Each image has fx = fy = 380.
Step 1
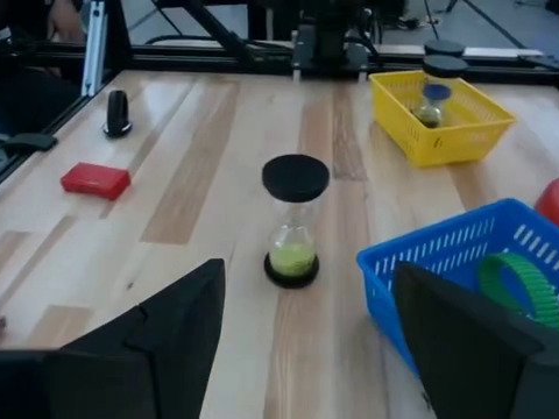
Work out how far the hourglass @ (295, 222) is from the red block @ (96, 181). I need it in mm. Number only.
236
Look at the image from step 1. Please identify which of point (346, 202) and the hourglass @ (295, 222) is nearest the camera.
hourglass @ (295, 222)
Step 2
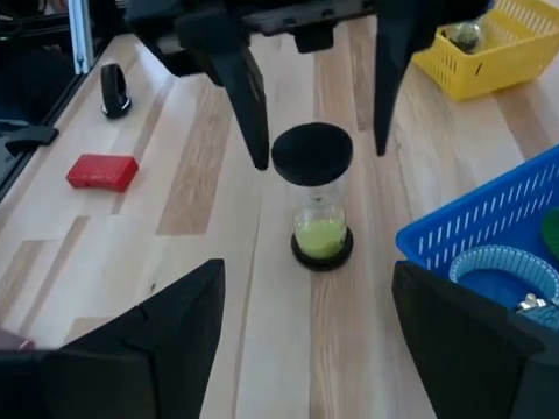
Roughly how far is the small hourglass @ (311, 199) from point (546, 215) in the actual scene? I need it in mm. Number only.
158
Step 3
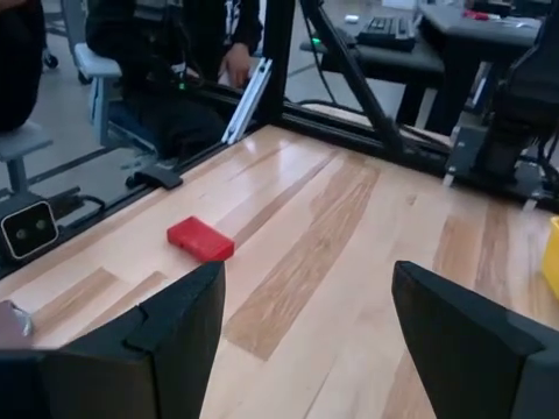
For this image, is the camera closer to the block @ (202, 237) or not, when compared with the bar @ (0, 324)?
no
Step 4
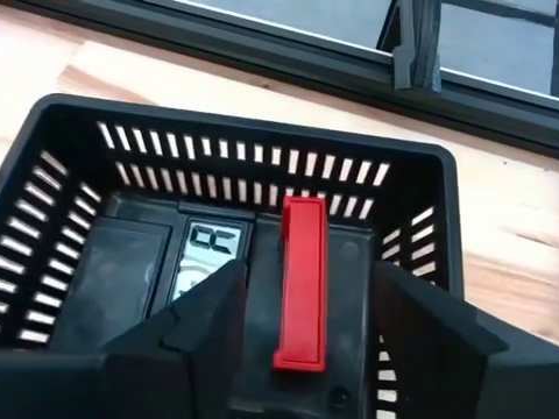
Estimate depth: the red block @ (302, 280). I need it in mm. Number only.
137
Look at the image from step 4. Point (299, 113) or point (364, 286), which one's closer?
point (364, 286)
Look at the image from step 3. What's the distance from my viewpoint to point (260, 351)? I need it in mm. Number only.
289
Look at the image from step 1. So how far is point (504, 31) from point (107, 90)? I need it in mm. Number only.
4000
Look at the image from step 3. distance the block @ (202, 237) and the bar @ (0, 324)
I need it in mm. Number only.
171
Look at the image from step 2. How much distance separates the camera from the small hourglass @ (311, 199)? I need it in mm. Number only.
234
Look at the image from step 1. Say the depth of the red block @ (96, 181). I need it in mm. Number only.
389
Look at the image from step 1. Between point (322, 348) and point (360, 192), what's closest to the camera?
point (322, 348)
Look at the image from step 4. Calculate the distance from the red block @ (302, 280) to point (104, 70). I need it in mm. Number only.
178
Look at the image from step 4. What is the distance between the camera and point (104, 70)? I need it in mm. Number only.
223
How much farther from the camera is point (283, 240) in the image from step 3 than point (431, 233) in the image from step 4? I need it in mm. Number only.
272
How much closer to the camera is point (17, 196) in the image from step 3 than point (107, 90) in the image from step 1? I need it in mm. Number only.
272
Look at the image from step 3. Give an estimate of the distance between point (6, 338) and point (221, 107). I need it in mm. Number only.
549
